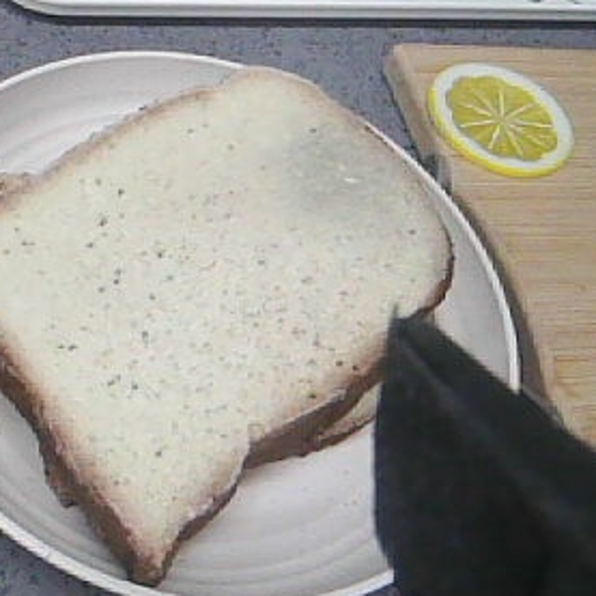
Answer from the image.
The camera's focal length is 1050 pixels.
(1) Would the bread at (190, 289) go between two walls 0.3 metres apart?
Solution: yes
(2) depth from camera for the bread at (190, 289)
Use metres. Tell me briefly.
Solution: Maybe 0.294 metres.
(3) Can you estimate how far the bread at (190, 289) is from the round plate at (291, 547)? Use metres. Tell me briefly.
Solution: Straight line: 0.077 metres.
